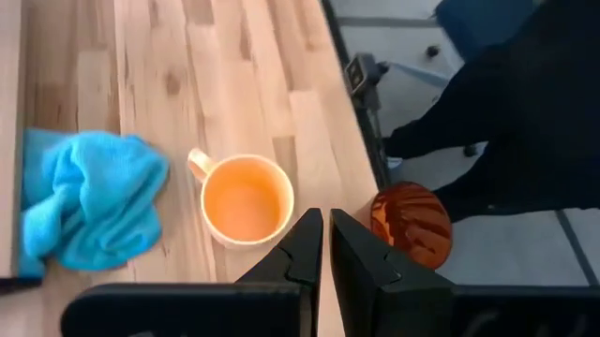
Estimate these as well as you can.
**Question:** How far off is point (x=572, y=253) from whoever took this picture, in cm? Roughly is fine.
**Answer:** It's roughly 154 centimeters from the lens.

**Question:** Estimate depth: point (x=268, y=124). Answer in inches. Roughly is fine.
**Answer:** Estimated at 17 inches.

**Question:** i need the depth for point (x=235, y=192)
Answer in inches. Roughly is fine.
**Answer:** The depth is 15 inches.

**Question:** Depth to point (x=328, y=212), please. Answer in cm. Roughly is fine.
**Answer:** I'd estimate 40 centimeters.

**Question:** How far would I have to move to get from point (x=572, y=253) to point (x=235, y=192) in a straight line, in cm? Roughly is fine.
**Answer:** My estimate is 191 centimeters.

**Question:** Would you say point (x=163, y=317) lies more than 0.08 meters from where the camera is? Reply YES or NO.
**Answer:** NO

